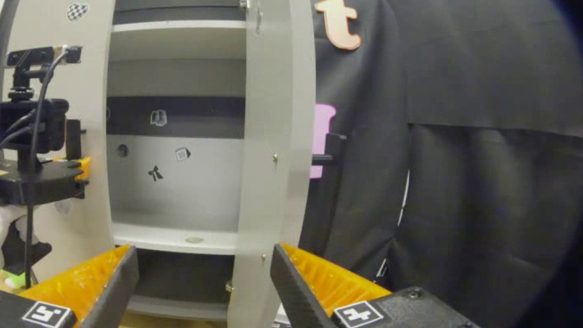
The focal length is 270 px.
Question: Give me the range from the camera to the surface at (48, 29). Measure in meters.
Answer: 0.255 meters

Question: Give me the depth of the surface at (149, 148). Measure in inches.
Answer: 26.2 inches

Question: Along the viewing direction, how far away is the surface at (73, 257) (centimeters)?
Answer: 37.0 centimeters

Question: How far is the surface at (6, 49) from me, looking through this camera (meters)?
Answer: 0.224 meters

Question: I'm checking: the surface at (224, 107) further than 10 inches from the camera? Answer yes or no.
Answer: Yes

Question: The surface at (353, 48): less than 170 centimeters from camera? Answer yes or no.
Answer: Yes

